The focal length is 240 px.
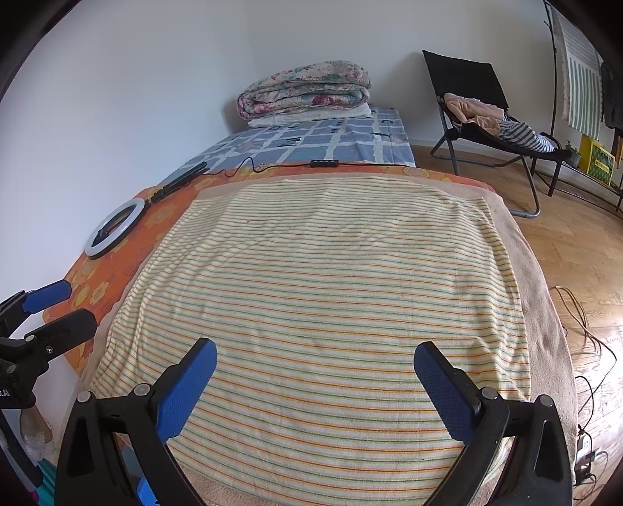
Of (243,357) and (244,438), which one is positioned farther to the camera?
(243,357)

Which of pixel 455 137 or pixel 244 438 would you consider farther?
pixel 455 137

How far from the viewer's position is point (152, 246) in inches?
16.38

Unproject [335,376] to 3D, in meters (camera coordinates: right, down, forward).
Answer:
(0.020, 0.095, 0.198)

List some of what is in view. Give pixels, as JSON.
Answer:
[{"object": "orange flowered sheet", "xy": [97, 280]}, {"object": "white ring light", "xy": [114, 227]}]

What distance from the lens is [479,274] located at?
0.813 feet

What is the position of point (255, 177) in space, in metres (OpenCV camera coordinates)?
(-0.143, -0.229, 0.544)

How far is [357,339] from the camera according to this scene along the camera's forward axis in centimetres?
22.0

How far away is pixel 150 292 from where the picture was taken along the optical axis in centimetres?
29.9

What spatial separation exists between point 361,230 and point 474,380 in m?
0.237

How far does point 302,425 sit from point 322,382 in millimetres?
43

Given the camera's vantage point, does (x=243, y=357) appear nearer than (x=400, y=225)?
Yes

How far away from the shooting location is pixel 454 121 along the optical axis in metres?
0.777

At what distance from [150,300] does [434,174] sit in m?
0.616

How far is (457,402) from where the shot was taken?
0.063 m

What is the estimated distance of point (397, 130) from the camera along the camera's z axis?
0.815 metres

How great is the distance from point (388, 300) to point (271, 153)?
0.696 m

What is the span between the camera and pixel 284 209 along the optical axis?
38.7 cm
